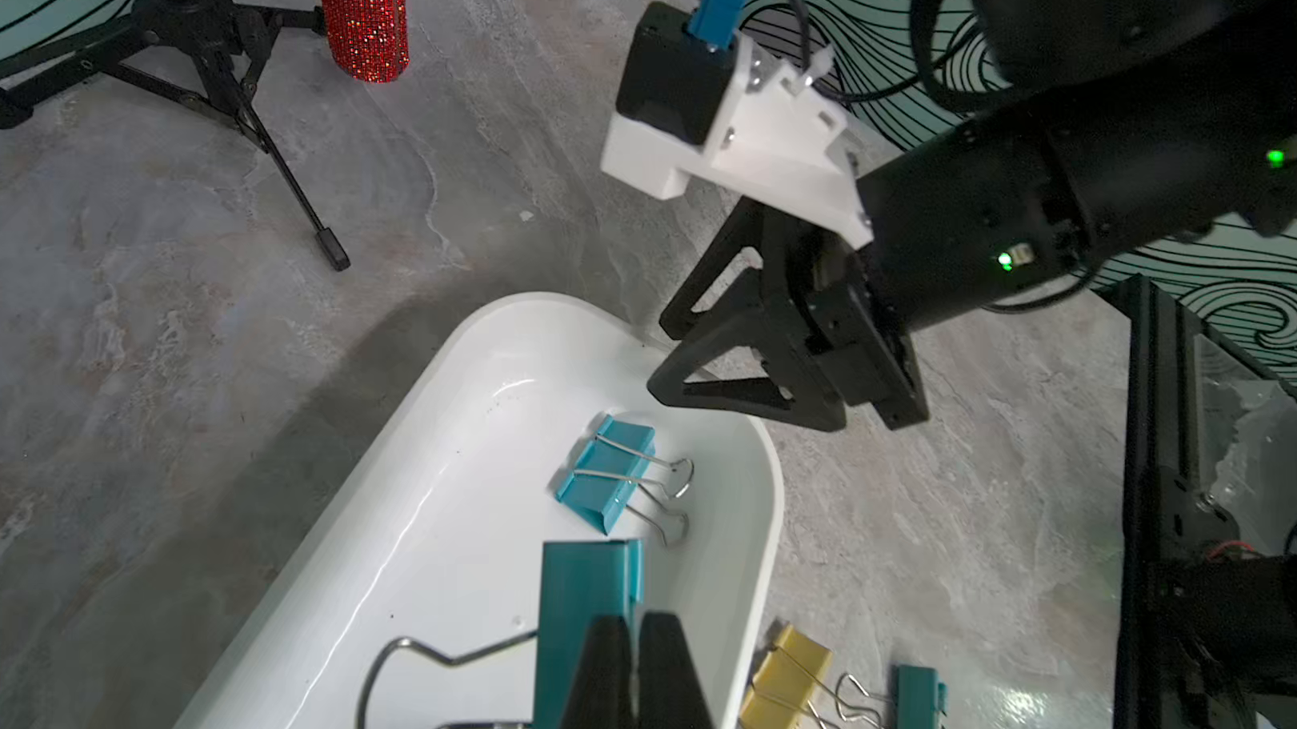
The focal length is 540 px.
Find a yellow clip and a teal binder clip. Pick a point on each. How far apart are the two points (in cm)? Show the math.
Yellow clip: at (794, 665), depth ≈ 26.2 cm
Teal binder clip: at (597, 489), depth ≈ 26.8 cm
Difference across the image ≈ 12.5 cm
Depth difference = 26.8 - 26.2 = 0.6 cm
Total distance = sqrt(difference across the image^2 + depth difference^2) = sqrt(12.5^2 + 0.6^2) = 12.5 cm
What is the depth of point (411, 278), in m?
0.31
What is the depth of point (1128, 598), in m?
0.35
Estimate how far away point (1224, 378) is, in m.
0.48
